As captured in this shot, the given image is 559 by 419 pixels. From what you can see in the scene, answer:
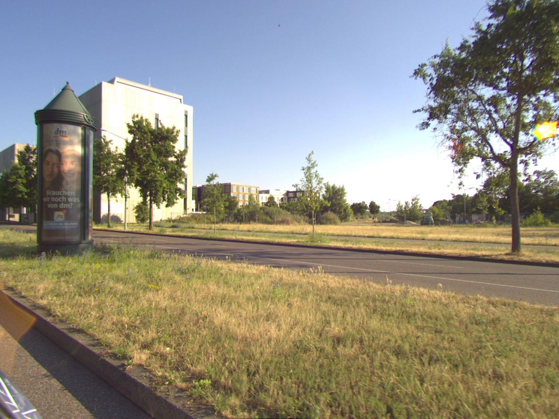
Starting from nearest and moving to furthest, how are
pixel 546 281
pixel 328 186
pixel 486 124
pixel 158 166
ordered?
pixel 546 281, pixel 486 124, pixel 328 186, pixel 158 166

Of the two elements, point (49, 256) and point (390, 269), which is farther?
point (390, 269)

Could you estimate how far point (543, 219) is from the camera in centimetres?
4720

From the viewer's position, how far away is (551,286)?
7813mm

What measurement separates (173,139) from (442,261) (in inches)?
1079

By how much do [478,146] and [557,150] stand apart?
3892mm

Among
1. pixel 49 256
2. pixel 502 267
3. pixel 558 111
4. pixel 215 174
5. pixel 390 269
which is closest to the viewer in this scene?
pixel 49 256

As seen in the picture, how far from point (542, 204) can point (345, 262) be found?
86.3 metres

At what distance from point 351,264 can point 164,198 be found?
24.1 m

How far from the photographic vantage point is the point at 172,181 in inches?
1364

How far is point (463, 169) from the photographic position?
18.3 m

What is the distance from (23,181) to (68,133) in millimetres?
58384

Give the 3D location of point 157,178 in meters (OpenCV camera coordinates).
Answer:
(-10.80, -2.65, 30.70)

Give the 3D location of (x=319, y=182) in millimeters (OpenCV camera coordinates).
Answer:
(2308, -1514, 20361)

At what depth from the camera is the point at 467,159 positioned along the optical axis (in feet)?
58.5

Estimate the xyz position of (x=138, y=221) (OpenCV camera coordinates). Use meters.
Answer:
(-23.60, 1.96, 58.11)

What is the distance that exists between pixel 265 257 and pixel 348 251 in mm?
5598

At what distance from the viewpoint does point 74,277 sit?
34.3 ft

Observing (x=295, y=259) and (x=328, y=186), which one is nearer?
(x=295, y=259)

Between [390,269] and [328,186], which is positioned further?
[328,186]

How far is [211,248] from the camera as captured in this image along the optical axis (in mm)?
18319

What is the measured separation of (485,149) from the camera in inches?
635

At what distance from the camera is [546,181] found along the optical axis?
7988 centimetres
